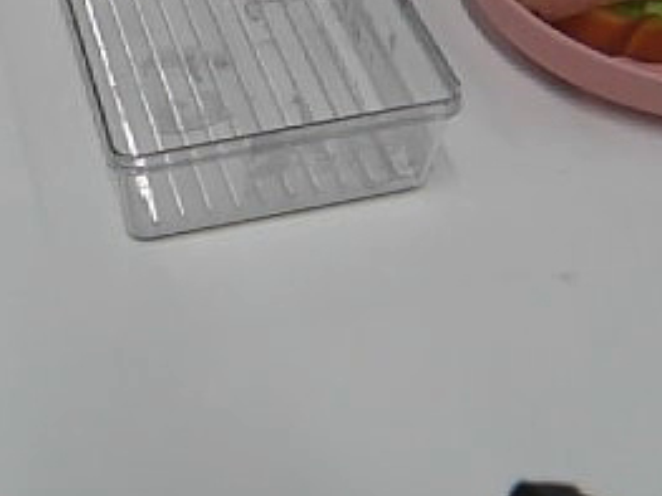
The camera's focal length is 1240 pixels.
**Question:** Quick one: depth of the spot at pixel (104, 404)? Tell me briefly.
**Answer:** The distance between the lens and the spot at pixel (104, 404) is 16.6 in.

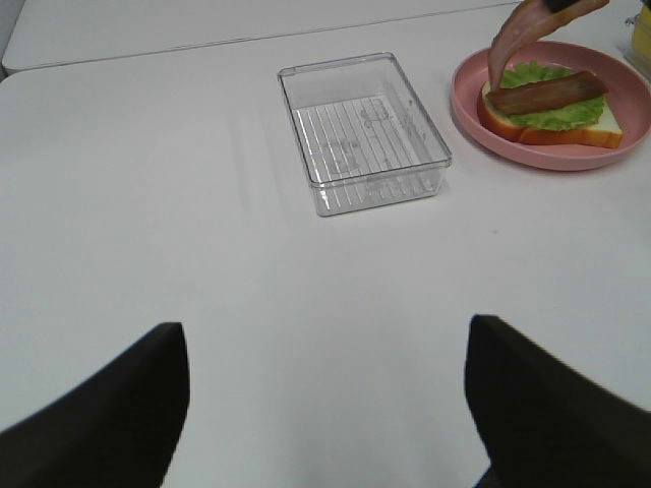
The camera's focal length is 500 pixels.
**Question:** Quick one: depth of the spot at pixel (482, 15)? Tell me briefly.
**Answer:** The distance between the lens and the spot at pixel (482, 15) is 28.2 in.

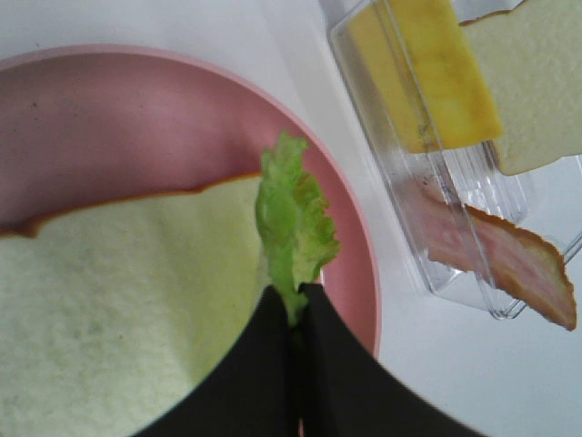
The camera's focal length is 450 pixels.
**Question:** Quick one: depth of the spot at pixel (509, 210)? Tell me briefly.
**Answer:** The distance between the lens and the spot at pixel (509, 210) is 13.0 in.

